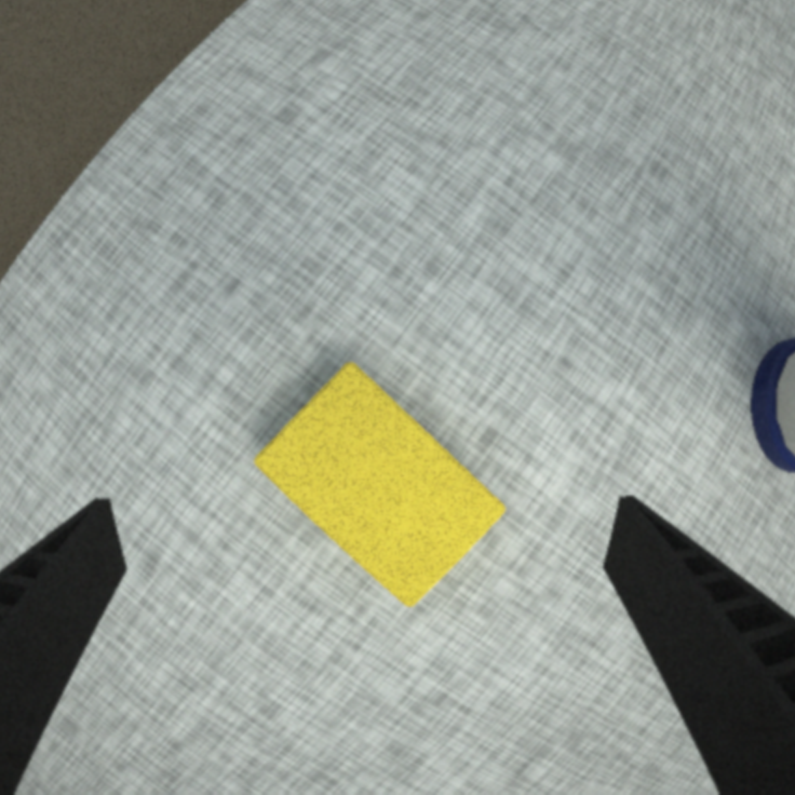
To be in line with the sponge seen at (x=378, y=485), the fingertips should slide 0.7 centimeters right.
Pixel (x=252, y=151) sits 28.0 centimeters from the gripper's fingertips.
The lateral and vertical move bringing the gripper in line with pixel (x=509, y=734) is 8.5 centimeters right and 23.3 centimeters down.
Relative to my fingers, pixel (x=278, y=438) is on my left.
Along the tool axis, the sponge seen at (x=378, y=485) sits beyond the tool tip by 15.3 centimeters.
